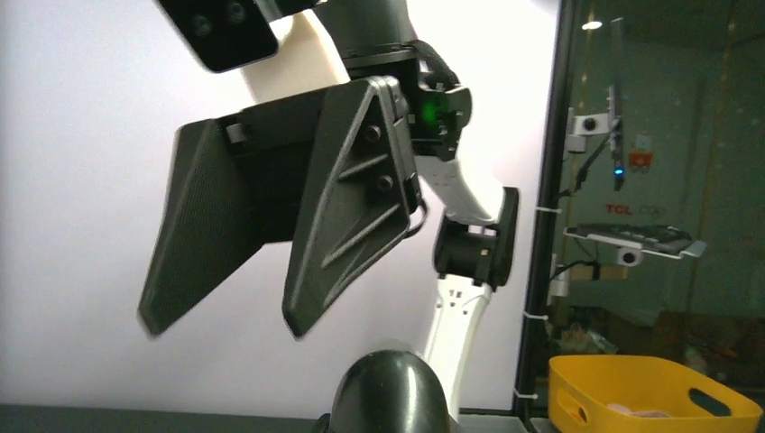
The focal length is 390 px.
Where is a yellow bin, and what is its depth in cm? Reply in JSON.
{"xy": [596, 381], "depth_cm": 78.9}
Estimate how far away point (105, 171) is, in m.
0.688
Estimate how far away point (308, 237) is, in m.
0.128
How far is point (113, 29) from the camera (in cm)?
66.7
